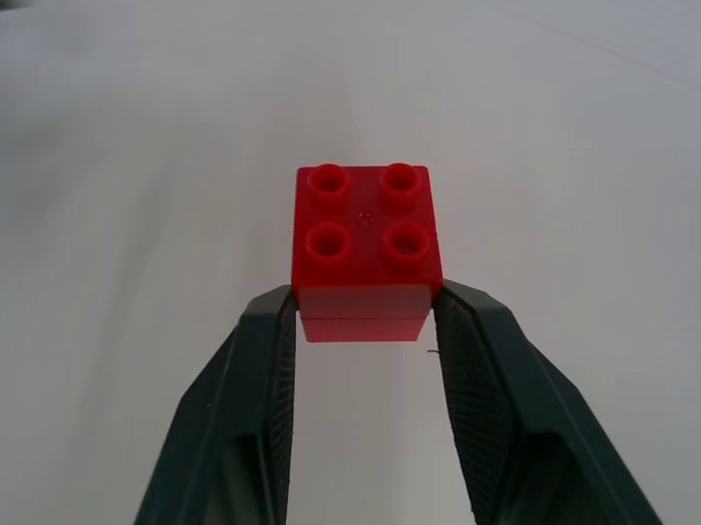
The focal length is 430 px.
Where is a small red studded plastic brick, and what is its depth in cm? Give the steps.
Location: (366, 251)
Endpoints: (292, 253), (439, 251)
Apparent span = sqrt((439 - 292)^2 + (253 - 251)^2) = 147 px
Physical span: about 3.1 cm
Depth = focal length * physical span / apparent span = 430 * 3.1 / 147 = 9.1 cm
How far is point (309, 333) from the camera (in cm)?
10.8
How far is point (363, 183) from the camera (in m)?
0.098
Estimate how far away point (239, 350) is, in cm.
6.8
